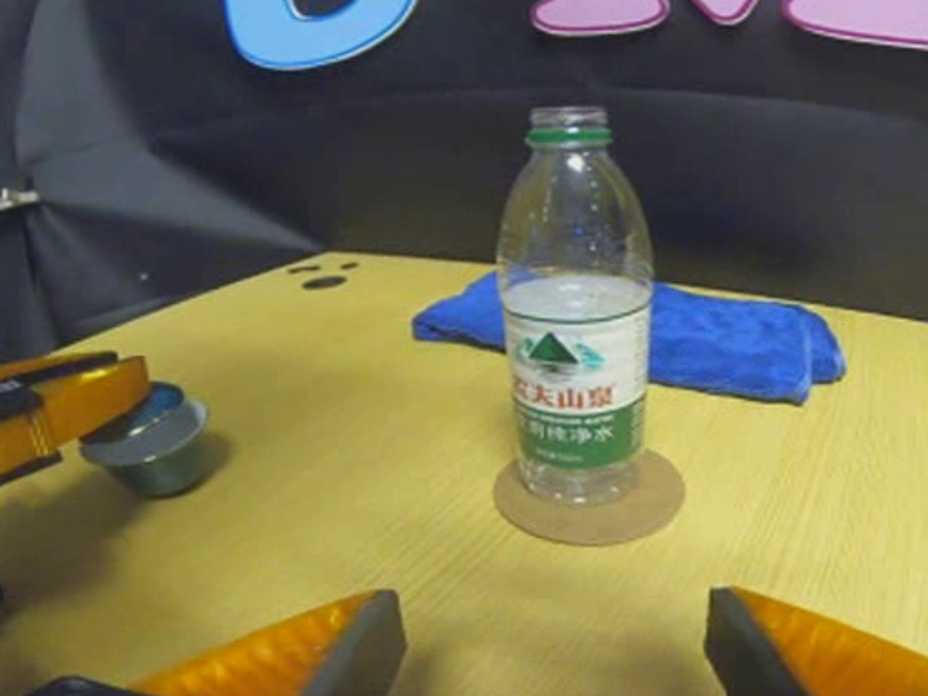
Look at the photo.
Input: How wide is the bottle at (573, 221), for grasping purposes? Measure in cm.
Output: I'd estimate 6.1 cm.
